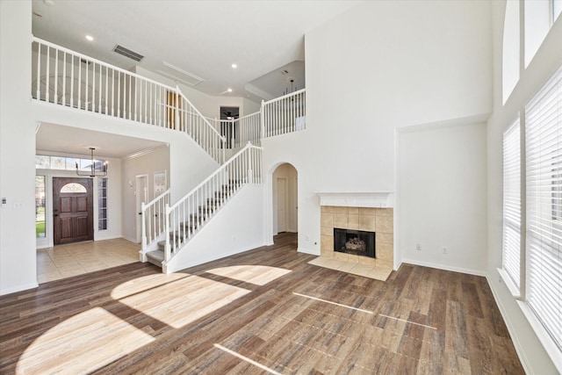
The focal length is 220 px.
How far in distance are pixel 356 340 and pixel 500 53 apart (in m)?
4.13

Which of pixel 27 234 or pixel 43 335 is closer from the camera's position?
pixel 43 335

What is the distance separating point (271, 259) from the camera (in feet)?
16.3

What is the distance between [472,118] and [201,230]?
5420 millimetres

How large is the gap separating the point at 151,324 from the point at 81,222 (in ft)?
21.2

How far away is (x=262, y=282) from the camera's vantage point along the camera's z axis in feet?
12.2

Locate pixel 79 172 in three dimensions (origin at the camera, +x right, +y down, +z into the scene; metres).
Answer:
(-6.25, -0.46, 6.92)

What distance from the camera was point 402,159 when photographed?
4637mm

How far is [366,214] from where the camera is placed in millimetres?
4613

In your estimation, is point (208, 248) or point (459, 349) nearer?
point (459, 349)

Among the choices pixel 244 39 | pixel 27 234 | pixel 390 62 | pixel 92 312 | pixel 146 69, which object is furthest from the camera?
pixel 146 69

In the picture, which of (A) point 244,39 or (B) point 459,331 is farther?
(A) point 244,39

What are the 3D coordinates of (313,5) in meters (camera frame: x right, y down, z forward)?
(0.69, -3.93, 4.82)

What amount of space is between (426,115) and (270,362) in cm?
442

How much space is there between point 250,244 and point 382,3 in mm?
6068

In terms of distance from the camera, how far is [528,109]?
1.97m

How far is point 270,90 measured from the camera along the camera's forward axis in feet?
29.4

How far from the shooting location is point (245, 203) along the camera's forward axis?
5723 millimetres

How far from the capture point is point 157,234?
18.7 feet

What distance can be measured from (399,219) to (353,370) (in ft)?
10.9

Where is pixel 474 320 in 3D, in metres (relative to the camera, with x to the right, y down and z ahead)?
(2.25, 1.55, 2.60)

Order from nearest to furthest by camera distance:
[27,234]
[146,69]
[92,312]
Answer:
[92,312], [27,234], [146,69]

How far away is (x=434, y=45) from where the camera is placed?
395cm
